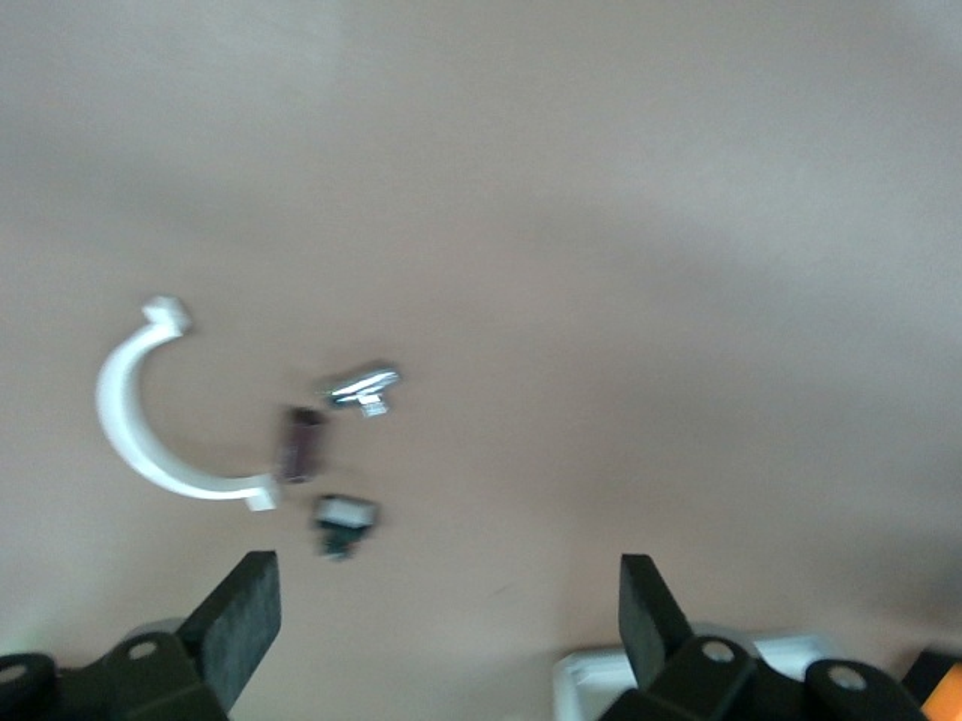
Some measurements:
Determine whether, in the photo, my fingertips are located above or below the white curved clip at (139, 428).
Below

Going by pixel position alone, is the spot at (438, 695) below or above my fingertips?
Below

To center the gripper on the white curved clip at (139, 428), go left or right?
Left

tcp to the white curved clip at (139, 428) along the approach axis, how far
Around 13.1 in

